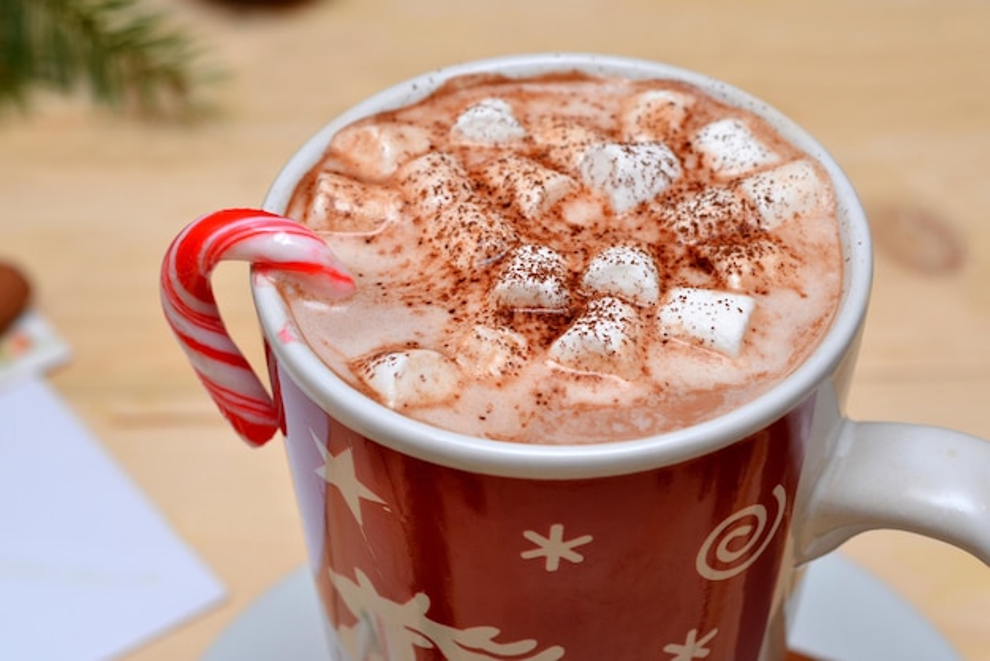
Measured point to point, the candy cane at 203,307 and the hot chocolate at 570,258 are 0.051 m apart.
The distance from the camera to the candy cane at 203,307 comes out to 0.246 m.
The vector from the surface at 663,377 to the surface at 984,472 has a length of 0.041 m.
The hot chocolate lies at roughly 0.241 m from the camera.
Relative to the camera, the surface at 944,462 sits at a depth of 0.226 m.
From the lens, the surface at 984,472 is about 0.223 m away.
Taking depth into account, the surface at 944,462 and the surface at 195,332 are 0.102 m apart.
The camera is separated from the surface at 195,332 by 0.250 m.
